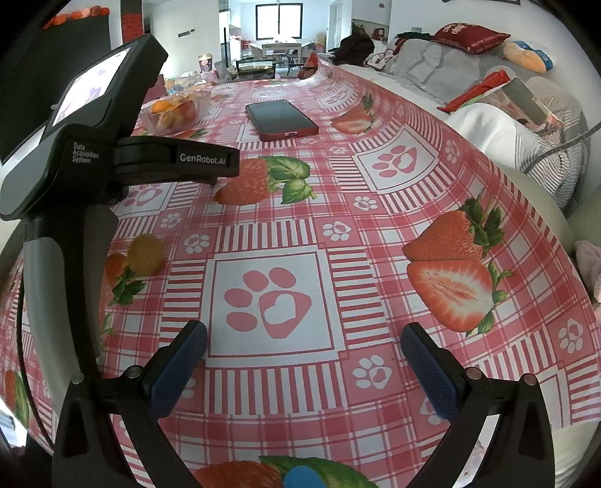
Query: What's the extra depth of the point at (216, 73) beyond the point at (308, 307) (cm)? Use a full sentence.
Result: The front-to-back separation from the point at (308, 307) back to the point at (216, 73) is 72.7 cm.
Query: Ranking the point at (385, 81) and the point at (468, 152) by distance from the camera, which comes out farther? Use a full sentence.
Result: Checking the point at (385, 81) against the point at (468, 152), the farther from the camera turns out to be the point at (385, 81).
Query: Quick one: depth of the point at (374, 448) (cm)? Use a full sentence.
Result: The point at (374, 448) sits 7.3 cm from the camera.
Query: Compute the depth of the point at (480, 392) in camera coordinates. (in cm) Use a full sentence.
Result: The z-distance from the camera to the point at (480, 392) is 4.8 cm.
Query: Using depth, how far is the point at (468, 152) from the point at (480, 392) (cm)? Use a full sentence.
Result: The actual distance between the point at (468, 152) and the point at (480, 392) is close to 14.5 cm.
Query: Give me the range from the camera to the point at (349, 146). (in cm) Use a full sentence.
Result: The point at (349, 146) lies at roughly 23.7 cm from the camera.
